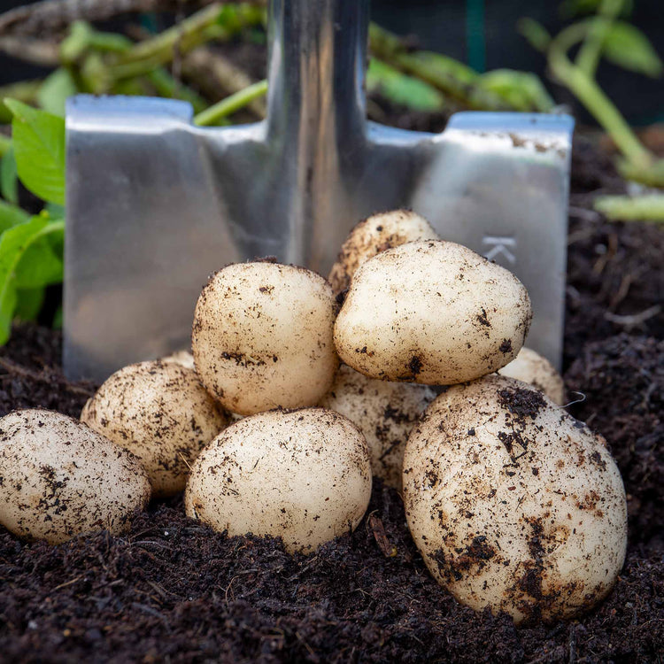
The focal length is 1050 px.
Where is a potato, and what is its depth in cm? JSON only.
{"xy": [513, 502], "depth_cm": 37.2}
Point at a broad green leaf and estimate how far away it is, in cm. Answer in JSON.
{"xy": [39, 150], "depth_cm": 50.0}
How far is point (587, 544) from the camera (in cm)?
37.3
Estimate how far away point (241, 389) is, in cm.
40.3
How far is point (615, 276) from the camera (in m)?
0.57
